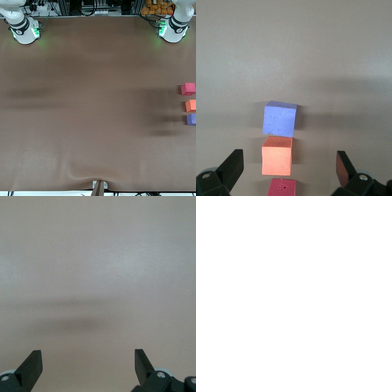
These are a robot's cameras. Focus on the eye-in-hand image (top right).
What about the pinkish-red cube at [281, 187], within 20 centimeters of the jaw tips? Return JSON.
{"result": false}

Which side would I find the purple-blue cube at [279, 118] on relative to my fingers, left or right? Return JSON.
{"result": "left"}

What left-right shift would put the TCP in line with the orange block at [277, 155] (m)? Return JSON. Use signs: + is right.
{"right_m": -0.036}

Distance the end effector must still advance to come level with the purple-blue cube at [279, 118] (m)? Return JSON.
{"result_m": 0.151}

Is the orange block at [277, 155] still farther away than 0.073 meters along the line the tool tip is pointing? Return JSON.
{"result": true}

